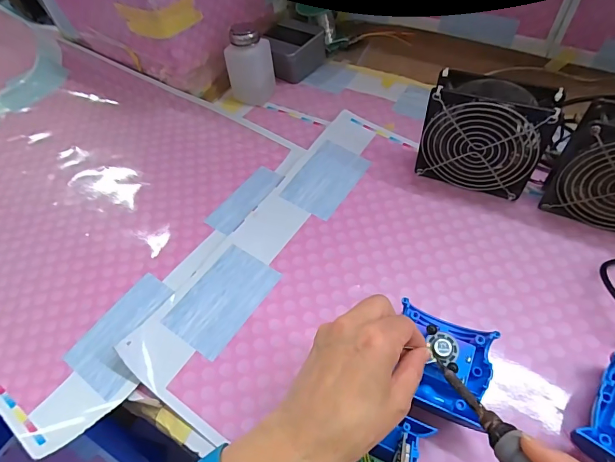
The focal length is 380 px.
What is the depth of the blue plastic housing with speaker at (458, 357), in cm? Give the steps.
Endpoints: (402, 298), (483, 431)
Actual size ≈ 12.8 cm
Apparent size = √((483 − 402)² + (431 − 298)²) = 156 px
Distance = focal length × actual size / apparent size = 380 × 12.8 / 156 = 31.2 cm
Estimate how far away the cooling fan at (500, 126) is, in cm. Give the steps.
Endpoints: (425, 114), (552, 141)
Actual size ≈ 14.2 cm
Apparent size = √((552 − 425)² + (141 − 114)²) = 130 px
Distance = focal length × actual size / apparent size = 380 × 14.2 / 130 = 41.5 cm
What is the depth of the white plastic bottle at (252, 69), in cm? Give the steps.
Endpoints: (243, 22), (256, 105)
Actual size ≈ 12.1 cm
Apparent size = √((256 − 243)² + (105 − 22)²) = 84 px
Distance = focal length × actual size / apparent size = 380 × 12.1 / 84 = 54.7 cm
